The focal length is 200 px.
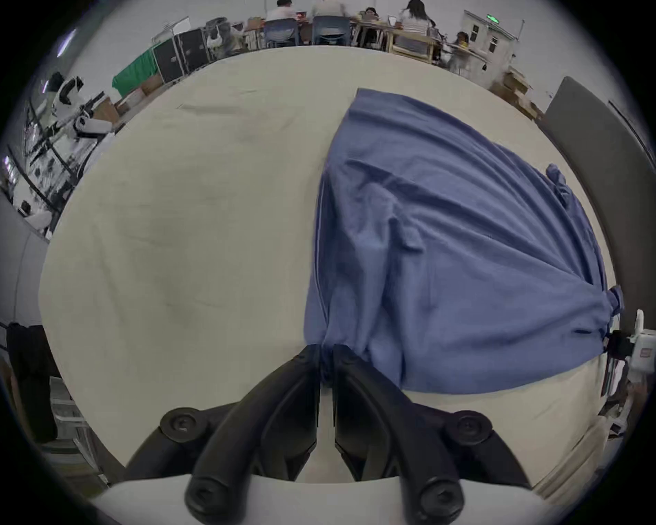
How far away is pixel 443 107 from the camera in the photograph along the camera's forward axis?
0.25 metres

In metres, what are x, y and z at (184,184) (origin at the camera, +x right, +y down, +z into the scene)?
(-0.165, -0.090, 0.174)

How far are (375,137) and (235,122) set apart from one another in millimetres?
198

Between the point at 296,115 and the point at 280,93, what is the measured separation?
111 mm

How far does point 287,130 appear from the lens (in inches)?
7.96

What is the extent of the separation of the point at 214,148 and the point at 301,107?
0.14 metres

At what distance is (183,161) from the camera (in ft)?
0.62

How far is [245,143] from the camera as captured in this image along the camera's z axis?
19.4cm

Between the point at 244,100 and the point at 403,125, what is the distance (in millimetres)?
277

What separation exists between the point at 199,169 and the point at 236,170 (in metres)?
0.06

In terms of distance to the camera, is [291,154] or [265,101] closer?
[291,154]

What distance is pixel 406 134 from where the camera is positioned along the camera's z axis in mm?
183

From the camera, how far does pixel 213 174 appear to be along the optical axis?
17.9 cm

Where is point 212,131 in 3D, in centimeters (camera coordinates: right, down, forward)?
(-16.8, -19.0, 21.0)

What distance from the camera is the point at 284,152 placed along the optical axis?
0.620 ft

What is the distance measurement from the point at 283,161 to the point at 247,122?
11.6 cm

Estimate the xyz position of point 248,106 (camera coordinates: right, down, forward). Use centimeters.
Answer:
(-12.8, -25.4, 23.6)

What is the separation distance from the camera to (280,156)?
0.19m

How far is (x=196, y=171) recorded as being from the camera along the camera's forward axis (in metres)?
0.18
